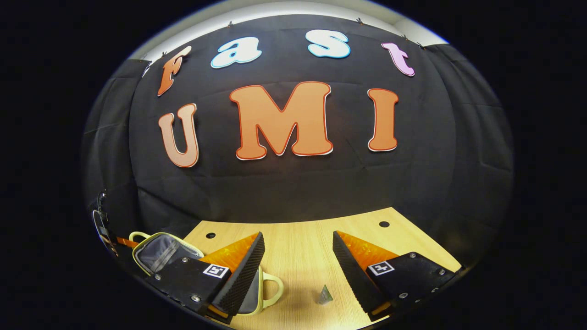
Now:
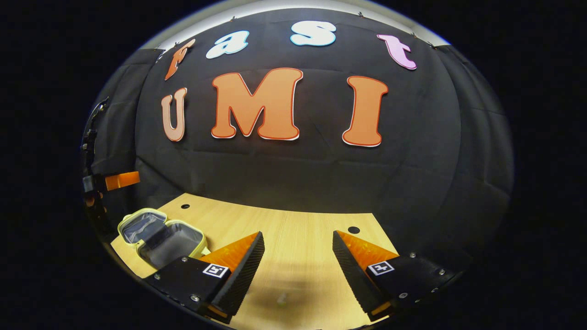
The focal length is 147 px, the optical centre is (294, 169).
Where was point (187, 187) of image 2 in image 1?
[205, 215]
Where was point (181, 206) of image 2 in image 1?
[206, 236]
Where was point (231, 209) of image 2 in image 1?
[265, 229]
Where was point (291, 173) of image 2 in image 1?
[326, 185]
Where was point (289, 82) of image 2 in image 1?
[319, 97]
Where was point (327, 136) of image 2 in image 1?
[355, 146]
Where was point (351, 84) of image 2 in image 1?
[371, 96]
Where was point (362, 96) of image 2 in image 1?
[380, 107]
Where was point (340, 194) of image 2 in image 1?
[368, 195]
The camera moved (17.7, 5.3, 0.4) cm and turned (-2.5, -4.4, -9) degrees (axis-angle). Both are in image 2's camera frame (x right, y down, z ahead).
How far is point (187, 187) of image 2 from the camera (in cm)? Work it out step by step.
Same point in image 1: (205, 215)
Lens distortion: too large to triangulate
Depth by eye ≈ 68.2 cm
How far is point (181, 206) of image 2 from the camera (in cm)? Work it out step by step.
Same point in image 1: (206, 236)
Lens distortion: too large to triangulate
Depth by eye ≈ 60.7 cm
